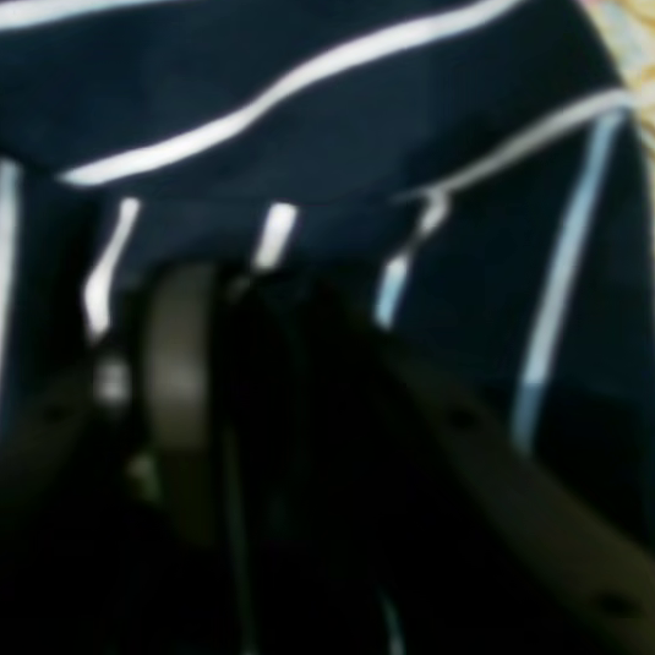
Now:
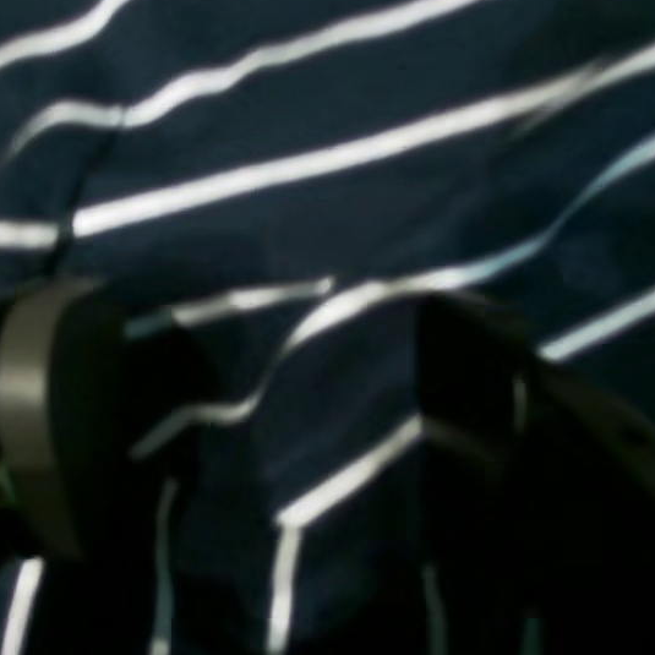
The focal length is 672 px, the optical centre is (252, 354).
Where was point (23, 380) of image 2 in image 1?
moved
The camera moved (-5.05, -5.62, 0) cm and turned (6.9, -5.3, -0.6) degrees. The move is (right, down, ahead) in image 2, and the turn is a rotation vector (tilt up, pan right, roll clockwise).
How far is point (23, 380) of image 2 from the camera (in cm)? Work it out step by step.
In image 1: it moved, so can't triangulate
Estimated depth ≈ 8.4 cm
